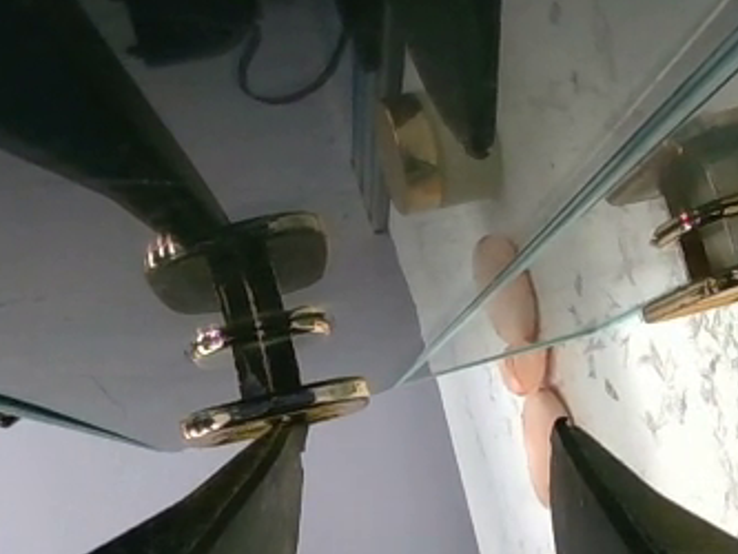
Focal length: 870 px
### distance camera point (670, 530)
9.3 centimetres

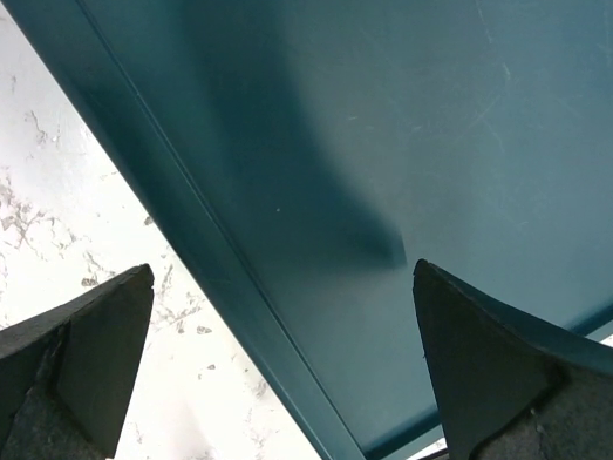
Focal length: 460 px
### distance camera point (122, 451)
35.2 centimetres

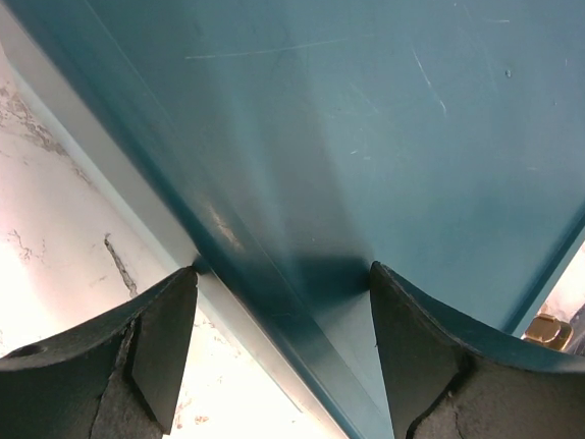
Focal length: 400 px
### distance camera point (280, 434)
32.7 centimetres

